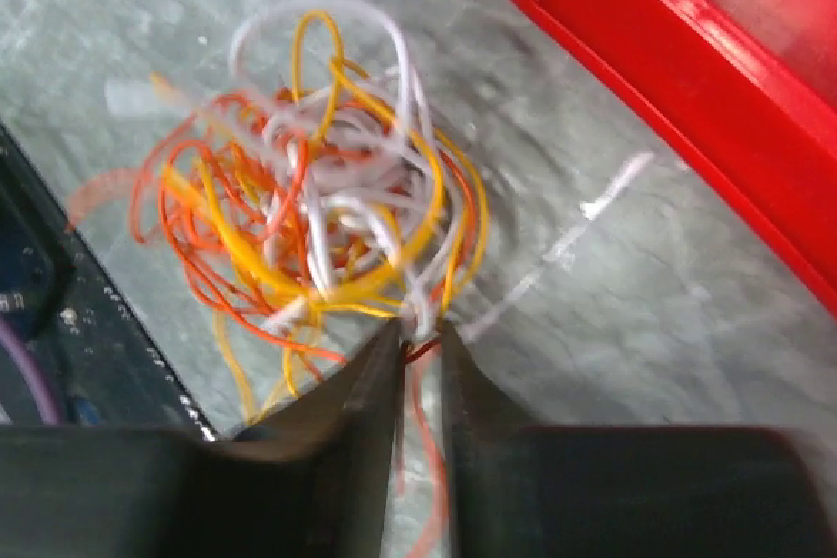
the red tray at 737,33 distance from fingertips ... 0.097m
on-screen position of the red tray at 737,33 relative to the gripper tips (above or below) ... above
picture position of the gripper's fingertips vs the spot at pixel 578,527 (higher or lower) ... higher
